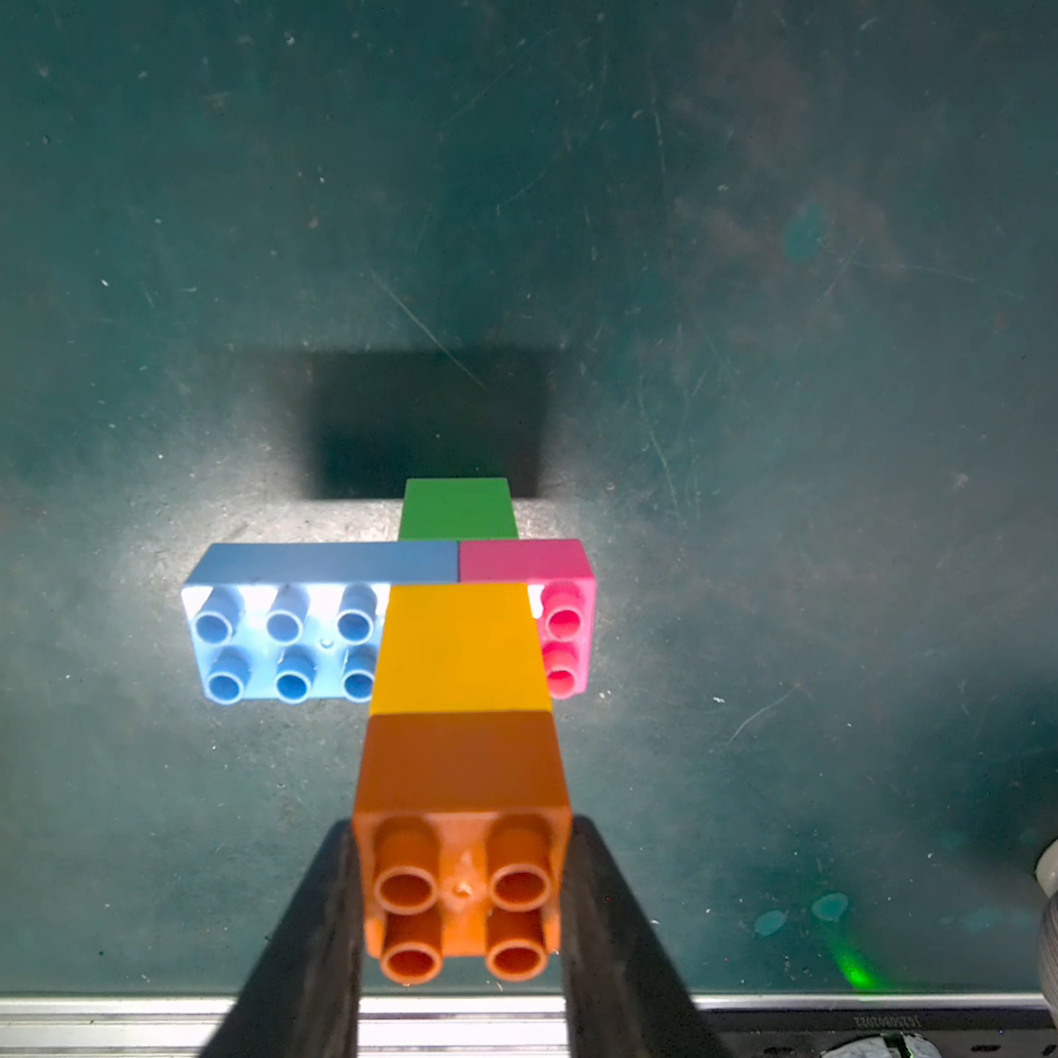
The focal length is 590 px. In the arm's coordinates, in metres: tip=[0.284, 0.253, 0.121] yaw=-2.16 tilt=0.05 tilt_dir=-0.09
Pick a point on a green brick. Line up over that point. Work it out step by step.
Green brick: at (458, 509)
Going straight down, the gripper lands at: (446, 859)
Error right in the image: about 0.002 m
Error up in the image: about 0.021 m
Image right, in the arm's axes = (cos(yaw), sin(yaw)) = (cos(-2.16), sin(-2.16)) = (-0.556, -0.831)
Image up, in the arm's axes = (-sin(yaw), cos(yaw)) = (0.831, -0.556)
Move = error right * image right + error up * image up = 0.002 * (-0.556, -0.831) + 0.021 * (0.831, -0.556) = (0.016, -0.013) m
Goal = tip + move = (0.284, 0.253) + (0.016, -0.013) = (0.300, 0.240) m
Distance to move = sqrt(0.016^2 + (-0.013)^2) = 0.021 m
Lined up before the move (within 0.02 m)? 0.021 >= 0.02, so no
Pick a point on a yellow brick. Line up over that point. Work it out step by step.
Yellow brick: at (460, 644)
Going straight down, the gripper lands at: (446, 859)
Error right in the image: about 0.002 m
Error up in the image: about 0.018 m
Image right, in the arm's axes = (cos(yaw), sin(yaw)) = (cos(-2.16), sin(-2.16)) = (-0.556, -0.831)
Image up, in the arm's axes = (-sin(yaw), cos(yaw)) = (0.831, -0.556)
Move = error right * image right + error up * image up = 0.002 * (-0.556, -0.831) + 0.018 * (0.831, -0.556) = (0.014, -0.012) m
Goal = tip + move = (0.284, 0.253) + (0.014, -0.012) = (0.298, 0.241) m
Distance to move = sqrt(0.014^2 + (-0.012)^2) = 0.018 m
Lined up before the move (within 0.02 m)? 0.018 < 0.02, so yes
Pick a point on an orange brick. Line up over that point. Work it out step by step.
Orange brick: at (460, 824)
Going straight down, the gripper lands at: (446, 859)
Error right in the image: about 0.002 m
Error up in the image: about 0.015 m
Image right, in the arm's axes = (cos(yaw), sin(yaw)) = (cos(-2.16), sin(-2.16)) = (-0.556, -0.831)
Image up, in the arm's axes = (-sin(yaw), cos(yaw)) = (0.831, -0.556)
Move = error right * image right + error up * image up = 0.002 * (-0.556, -0.831) + 0.015 * (0.831, -0.556) = (0.011, -0.010) m
Goal = tip + move = (0.284, 0.253) + (0.011, -0.010) = (0.295, 0.243) m
Distance to move = sqrt(0.011^2 + (-0.010)^2) = 0.015 m
Lined up before the move (within 0.02 m)? 0.015 < 0.02, so yes
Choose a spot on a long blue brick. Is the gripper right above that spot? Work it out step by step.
Long blue brick: at (284, 632)
Going straight down, the gripper lands at: (446, 859)
Error right in the image: about -0.039 m
Error up in the image: about 0.006 m
Image right, in the arm's axes = (cos(yaw), sin(yaw)) = (cos(-2.16), sin(-2.16)) = (-0.556, -0.831)
Image up, in the arm's axes = (-sin(yaw), cos(yaw)) = (0.831, -0.556)
Move = error right * image right + error up * image up = -0.039 * (-0.556, -0.831) + 0.006 * (0.831, -0.556) = (0.027, 0.029) m
Goal = tip + move = (0.284, 0.253) + (0.027, 0.029) = (0.311, 0.282) m
Distance to move = sqrt(0.027^2 + 0.029^2) = 0.040 m
Lined up (within 0.02 m)? 0.040 >= 0.02, so no
